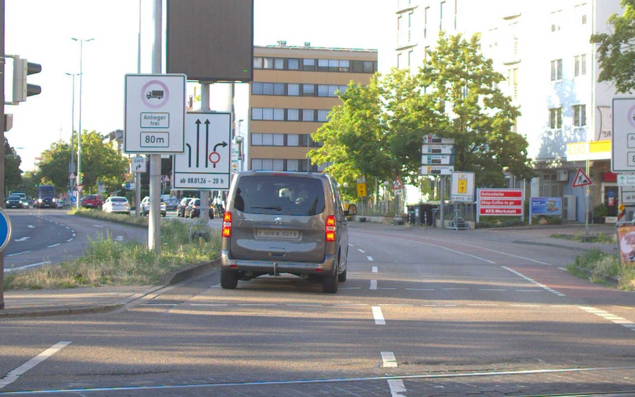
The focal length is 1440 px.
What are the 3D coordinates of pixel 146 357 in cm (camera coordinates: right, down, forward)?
(-164, 152, 1379)

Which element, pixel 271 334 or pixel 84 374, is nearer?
pixel 84 374

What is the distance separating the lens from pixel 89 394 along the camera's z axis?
455 inches

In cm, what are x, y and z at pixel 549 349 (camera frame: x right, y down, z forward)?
(247, 159, 1528)

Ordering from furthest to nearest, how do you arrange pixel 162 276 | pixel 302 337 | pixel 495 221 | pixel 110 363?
pixel 495 221, pixel 162 276, pixel 302 337, pixel 110 363

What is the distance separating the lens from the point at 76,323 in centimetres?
1681

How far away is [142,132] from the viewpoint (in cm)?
2889

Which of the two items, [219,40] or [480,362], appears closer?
[480,362]

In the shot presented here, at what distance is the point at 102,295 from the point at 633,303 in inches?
351

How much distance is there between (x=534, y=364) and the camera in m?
13.9

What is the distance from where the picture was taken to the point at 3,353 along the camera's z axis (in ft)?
45.3

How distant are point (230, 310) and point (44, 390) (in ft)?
26.0

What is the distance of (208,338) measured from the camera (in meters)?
15.5

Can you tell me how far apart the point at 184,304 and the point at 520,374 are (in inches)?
311

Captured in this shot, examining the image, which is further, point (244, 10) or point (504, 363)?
point (244, 10)

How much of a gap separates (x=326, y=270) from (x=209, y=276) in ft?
17.8

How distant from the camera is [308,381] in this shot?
12385 millimetres

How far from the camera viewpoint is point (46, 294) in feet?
70.9

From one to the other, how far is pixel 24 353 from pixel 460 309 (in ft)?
28.8

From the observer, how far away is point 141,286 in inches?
899

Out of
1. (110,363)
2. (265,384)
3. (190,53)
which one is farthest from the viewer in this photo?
(190,53)

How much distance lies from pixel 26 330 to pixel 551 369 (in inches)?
238

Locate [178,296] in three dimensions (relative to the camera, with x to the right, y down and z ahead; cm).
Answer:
(-209, 146, 2166)
